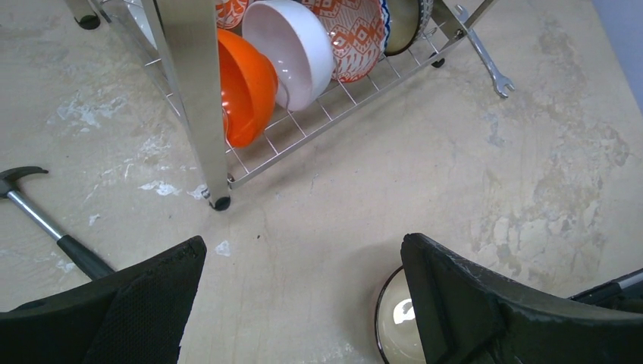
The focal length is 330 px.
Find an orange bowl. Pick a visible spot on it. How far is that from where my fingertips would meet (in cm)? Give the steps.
Where the fingertips would meet: pixel (309, 240), depth ≈ 14.8 cm
Orange bowl: pixel (249, 76), depth ≈ 26.5 cm
Ahead = object depth - fingertip depth = 26.5 - 14.8 = 11.7 cm
Right of the fingertips ≈ -5.5 cm
Down from the fingertips ≈ -11.4 cm
Distance = √(ahead² + right² + down²) = √(11.7² + (-5.5)² + (-11.4)²) = 17.2 cm
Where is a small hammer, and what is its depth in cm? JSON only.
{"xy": [88, 261], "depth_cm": 31.1}
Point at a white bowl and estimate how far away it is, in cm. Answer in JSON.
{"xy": [282, 28], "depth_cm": 29.6}
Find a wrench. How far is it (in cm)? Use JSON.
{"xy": [503, 83], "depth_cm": 51.9}
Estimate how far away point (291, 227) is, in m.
0.382
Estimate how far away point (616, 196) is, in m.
0.532
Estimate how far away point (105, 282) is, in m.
0.091
